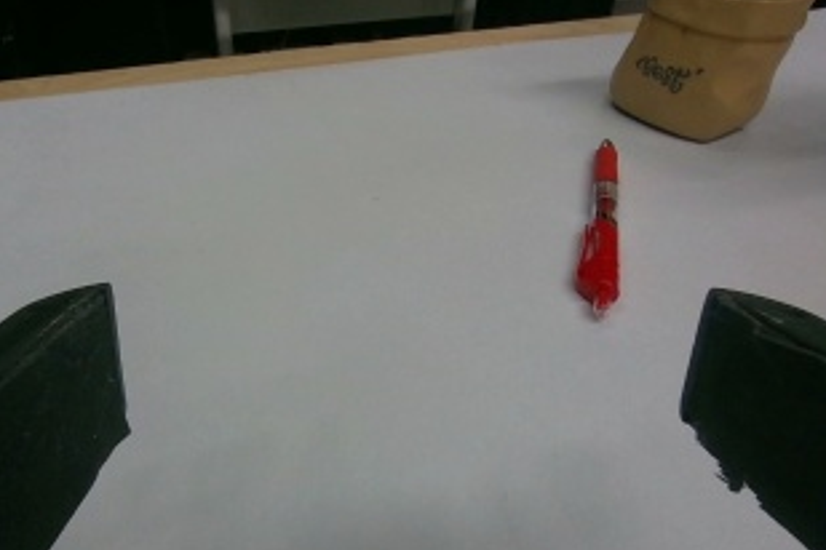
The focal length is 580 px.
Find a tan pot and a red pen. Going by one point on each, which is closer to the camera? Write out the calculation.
Tan pot: pixel (709, 52), depth ≈ 31.0 cm
Red pen: pixel (600, 233), depth ≈ 24.7 cm
Depths: 24.7 < 31.0
Closer to the camera: red pen
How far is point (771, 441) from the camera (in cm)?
7.4
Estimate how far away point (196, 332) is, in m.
0.214
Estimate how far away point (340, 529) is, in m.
0.157
